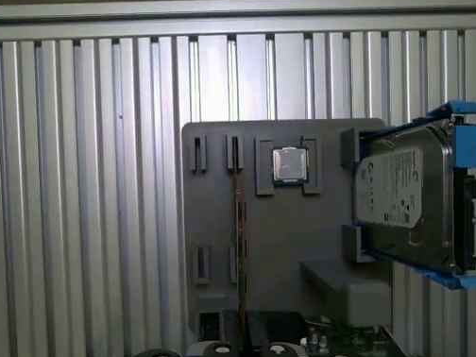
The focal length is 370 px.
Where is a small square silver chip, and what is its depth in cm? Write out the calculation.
Pixel: (288, 159)
Edge pixels: (290, 147), (290, 182)
Apparent size = 182 - 147 = 35 px
Actual size ≈ 3.4 cm
Depth = focal length · actual size / apparent size = 370 · 3.4 / 35 = 35.9 cm
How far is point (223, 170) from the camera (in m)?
0.37
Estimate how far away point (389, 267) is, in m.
0.39
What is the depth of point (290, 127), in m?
0.37
